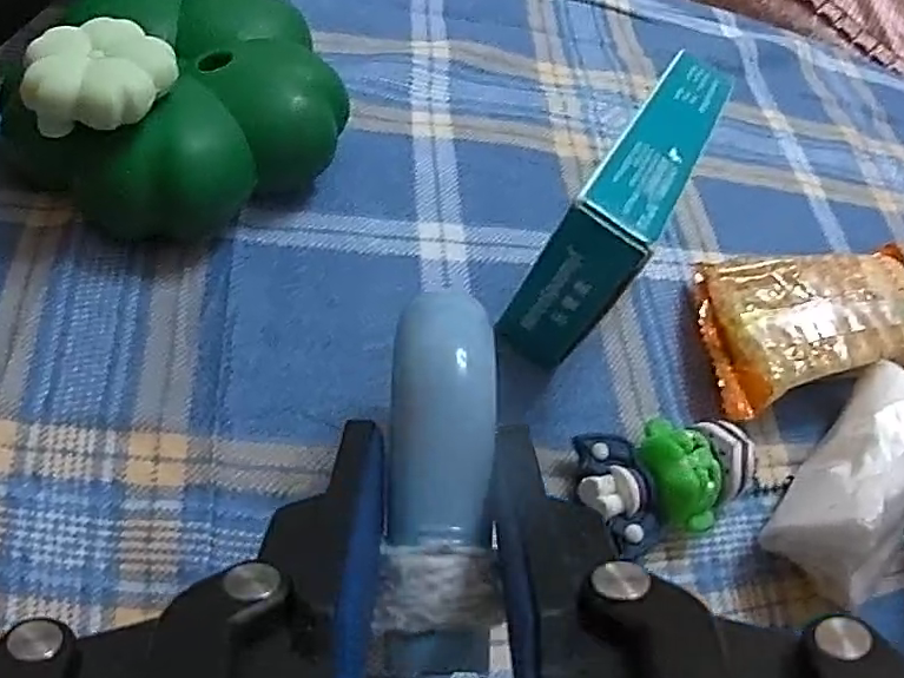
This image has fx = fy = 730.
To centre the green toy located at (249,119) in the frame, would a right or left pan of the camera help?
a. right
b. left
b
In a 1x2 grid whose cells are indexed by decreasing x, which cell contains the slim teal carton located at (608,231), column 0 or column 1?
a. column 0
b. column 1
a
